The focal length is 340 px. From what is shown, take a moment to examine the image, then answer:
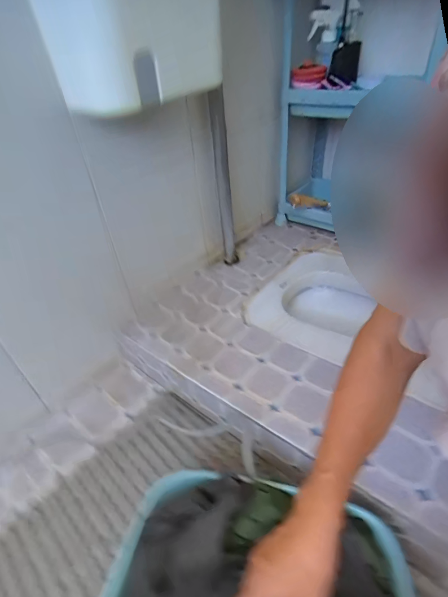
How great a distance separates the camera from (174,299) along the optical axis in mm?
791

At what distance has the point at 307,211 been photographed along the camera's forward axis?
41.27 inches

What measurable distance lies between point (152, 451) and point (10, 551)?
24.2cm

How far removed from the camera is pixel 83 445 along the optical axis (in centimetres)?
63.8

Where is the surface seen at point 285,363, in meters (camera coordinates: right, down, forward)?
(0.116, 0.123, 0.647)

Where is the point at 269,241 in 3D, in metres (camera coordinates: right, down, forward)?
(0.135, -0.168, 1.011)

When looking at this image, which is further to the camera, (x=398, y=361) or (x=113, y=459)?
(x=113, y=459)

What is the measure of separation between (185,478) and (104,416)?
0.289 m

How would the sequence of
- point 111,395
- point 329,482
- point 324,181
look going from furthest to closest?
1. point 324,181
2. point 111,395
3. point 329,482

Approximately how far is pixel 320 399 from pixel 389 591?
0.809 feet

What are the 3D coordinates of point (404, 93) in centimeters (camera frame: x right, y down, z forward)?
(46.6, -53.0, 88.0)

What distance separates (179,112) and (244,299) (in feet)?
1.360

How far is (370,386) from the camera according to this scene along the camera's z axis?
15.26 inches

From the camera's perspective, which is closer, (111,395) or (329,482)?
(329,482)

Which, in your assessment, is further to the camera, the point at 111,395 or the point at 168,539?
the point at 111,395

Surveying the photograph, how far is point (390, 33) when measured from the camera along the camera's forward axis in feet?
2.748

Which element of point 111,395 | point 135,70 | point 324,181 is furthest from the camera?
point 324,181

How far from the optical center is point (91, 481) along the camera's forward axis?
0.577m

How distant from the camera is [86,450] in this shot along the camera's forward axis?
2.074 feet

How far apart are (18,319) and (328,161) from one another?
106.9cm

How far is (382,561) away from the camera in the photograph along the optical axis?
379 millimetres

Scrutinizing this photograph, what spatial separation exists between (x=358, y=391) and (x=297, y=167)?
0.932m

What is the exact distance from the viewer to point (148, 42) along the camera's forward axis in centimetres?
43.5
